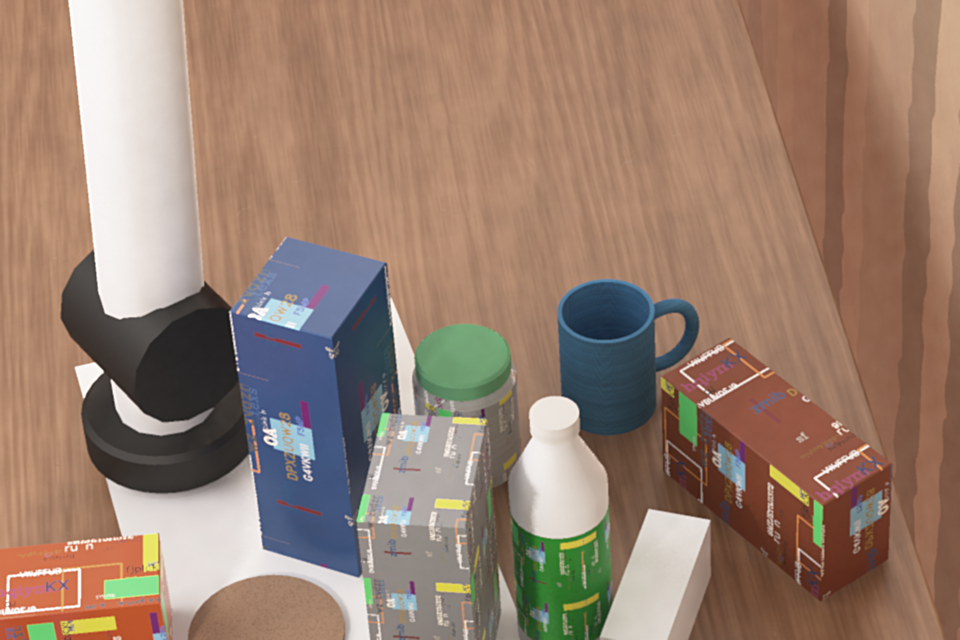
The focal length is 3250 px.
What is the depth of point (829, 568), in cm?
208.1
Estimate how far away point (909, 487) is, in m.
2.719
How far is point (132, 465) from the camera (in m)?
2.185
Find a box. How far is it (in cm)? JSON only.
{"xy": [430, 531], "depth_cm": 192.8}
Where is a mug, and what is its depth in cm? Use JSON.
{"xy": [615, 352], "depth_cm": 217.3}
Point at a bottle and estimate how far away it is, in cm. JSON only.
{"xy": [560, 530], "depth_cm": 198.7}
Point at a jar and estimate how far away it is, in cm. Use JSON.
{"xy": [471, 387], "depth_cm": 212.1}
